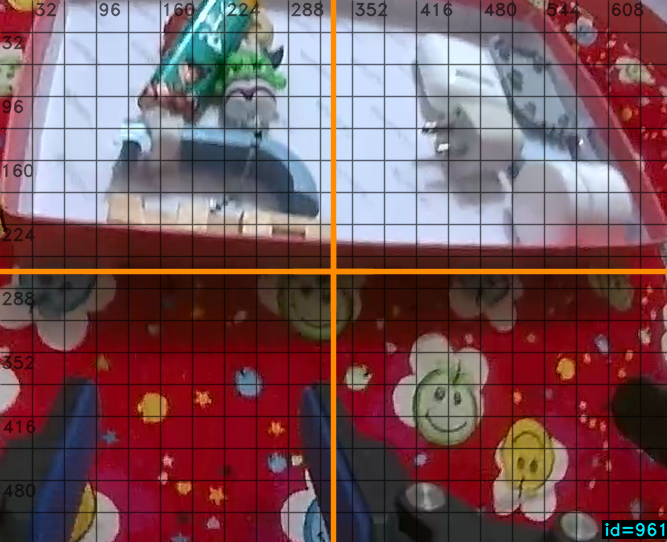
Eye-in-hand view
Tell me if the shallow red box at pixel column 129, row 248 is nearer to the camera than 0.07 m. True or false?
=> False.
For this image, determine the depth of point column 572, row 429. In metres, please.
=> 0.194
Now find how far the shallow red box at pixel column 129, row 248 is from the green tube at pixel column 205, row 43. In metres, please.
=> 0.101
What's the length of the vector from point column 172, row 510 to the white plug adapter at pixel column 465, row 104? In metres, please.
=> 0.193
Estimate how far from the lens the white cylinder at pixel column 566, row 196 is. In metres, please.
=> 0.196
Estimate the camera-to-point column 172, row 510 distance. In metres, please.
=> 0.137
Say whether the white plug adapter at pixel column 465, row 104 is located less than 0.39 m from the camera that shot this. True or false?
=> True.
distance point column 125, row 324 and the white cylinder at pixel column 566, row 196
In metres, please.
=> 0.169
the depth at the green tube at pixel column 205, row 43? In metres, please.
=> 0.198
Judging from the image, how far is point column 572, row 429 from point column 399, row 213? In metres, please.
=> 0.112
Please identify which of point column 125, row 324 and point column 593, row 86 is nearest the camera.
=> point column 125, row 324
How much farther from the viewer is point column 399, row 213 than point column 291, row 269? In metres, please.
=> 0.035
